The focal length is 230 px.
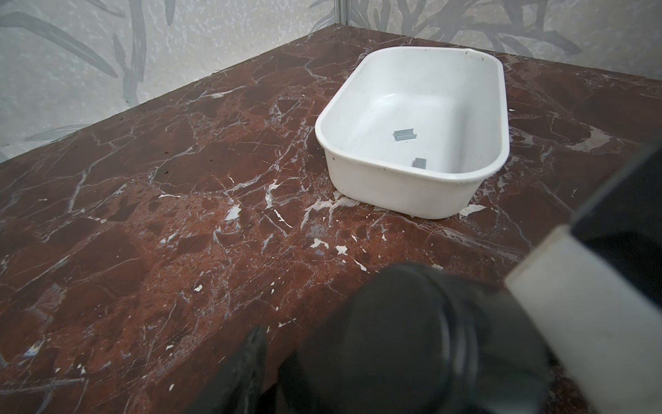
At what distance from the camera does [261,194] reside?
26.4 centimetres

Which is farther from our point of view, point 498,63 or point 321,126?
point 498,63

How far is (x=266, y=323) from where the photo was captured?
0.583 ft

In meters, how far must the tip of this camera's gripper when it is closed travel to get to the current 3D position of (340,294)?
0.09

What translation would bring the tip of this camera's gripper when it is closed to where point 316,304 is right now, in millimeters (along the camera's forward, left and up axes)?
(90, 10, -22)

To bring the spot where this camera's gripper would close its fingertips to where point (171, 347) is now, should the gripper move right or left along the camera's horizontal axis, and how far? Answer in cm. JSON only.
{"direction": "left", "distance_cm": 11.7}

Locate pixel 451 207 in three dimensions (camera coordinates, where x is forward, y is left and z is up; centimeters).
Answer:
(20.0, -10.5, -0.1)

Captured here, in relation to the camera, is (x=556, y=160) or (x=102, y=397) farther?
(x=556, y=160)

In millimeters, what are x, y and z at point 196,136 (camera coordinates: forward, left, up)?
(353, 203, 98)

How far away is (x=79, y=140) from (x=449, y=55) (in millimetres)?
574

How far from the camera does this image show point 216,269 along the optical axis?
21.0 centimetres

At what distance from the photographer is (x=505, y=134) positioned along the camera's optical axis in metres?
0.19

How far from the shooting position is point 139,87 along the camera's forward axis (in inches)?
18.06

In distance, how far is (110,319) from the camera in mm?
190

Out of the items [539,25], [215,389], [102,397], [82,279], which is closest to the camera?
[215,389]

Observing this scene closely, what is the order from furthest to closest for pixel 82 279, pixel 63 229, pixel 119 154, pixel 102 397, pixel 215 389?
pixel 119 154, pixel 63 229, pixel 82 279, pixel 102 397, pixel 215 389

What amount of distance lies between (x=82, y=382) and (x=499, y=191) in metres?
0.38

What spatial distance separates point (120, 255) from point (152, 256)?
0.113 ft

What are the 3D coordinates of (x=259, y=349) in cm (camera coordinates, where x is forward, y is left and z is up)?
(9.1, 2.8, -5.2)

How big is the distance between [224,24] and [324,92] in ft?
1.04

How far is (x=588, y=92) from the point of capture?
1.114 ft

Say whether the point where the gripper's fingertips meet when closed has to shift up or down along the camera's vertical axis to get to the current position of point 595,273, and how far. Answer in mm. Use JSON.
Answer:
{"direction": "up", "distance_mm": 39}

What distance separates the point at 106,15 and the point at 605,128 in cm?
75.4

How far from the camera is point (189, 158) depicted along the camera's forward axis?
31.9cm

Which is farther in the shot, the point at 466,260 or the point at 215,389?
the point at 466,260

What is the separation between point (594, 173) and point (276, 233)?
1.101 feet

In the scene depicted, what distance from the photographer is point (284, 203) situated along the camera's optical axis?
25.3 cm
